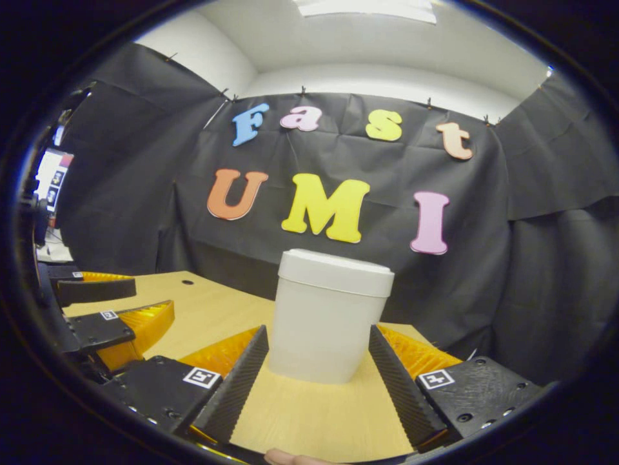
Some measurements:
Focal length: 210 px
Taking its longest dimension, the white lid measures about 181 mm.
